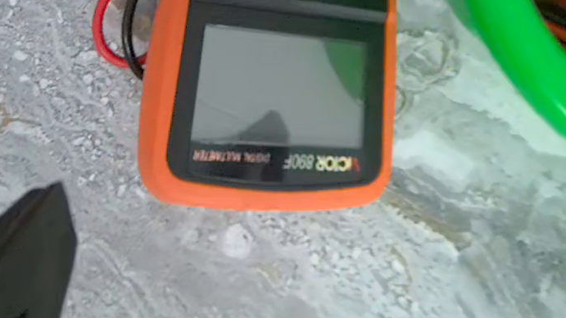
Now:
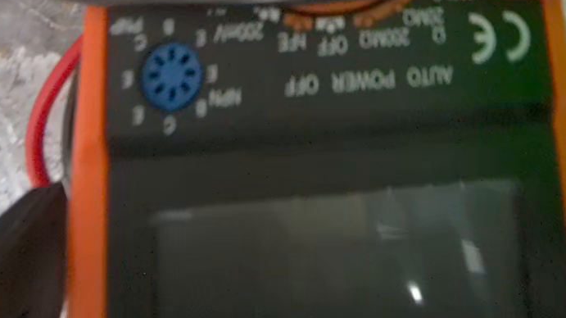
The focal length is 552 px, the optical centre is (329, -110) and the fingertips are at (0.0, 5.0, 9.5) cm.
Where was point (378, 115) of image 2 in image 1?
[313, 3]
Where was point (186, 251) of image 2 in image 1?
[219, 45]
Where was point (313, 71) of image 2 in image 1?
out of view
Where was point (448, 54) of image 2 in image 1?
out of view
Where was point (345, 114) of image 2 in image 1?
out of view
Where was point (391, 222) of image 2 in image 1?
[312, 52]
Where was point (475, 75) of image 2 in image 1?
out of view
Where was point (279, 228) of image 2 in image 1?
[262, 43]
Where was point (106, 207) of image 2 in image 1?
[186, 16]
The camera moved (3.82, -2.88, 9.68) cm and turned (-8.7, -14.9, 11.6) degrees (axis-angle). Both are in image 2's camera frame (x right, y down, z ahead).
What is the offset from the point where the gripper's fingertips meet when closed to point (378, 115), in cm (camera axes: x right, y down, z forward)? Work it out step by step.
Same point in image 1: (313, 3)
Lens distortion: small
Without the rotation = (313, 3) rotated by (8.7, 14.9, -11.6) degrees = (472, -94)
Disparity in y = -94 - 115 = -209 px
Pixels from centre = -94 - (-110) = 16 px
Depth = (focal length × move down - pixels from centre × move ahead) / disparity = (552 × (-2.88) - 16 × 9.68) / (-209) = (-1589.76 - 154.88) / (-209) = -1744.64 / (-209) = 8.3 cm
Right of the camera ≈ 0.7 cm
Down from the camera ≈ 3.2 cm
Offset = (right, down, depth) - fingertips = (0.7, 3.2, 8.3) - (0.0, 5.0, 9.5) = (0.7, -1.8, -1.2) cm
Would the fingertips close on that exact spot? no
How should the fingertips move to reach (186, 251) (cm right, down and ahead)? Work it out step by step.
Same point in image 1: (219, 45)
Lens distortion: small
Without the rotation = (219, 45) rotated by (8.7, 14.9, -11.6) degrees = (388, -40)
Disparity in y = -40 - 251 = -291 px
Pixels from centre = -40 - (-110) = 70 px
Depth = (focal length × move down - pixels from centre × move ahead) / disparity = (552 × (-2.88) - 70 × 9.68) / (-291) = (-1589.76 - 677.6) / (-291) = -2267.36 / (-291) = 7.8 cm
Right of the camera ≈ -2.0 cm
Down from the camera ≈ 4.8 cm
Offset = (right, down, depth) - fingertips = (-2.0, 4.8, 7.8) - (0.0, 5.0, 9.5) = (-2.0, -0.2, -1.7) cm
Would the fingertips close on that exact spot? maybe
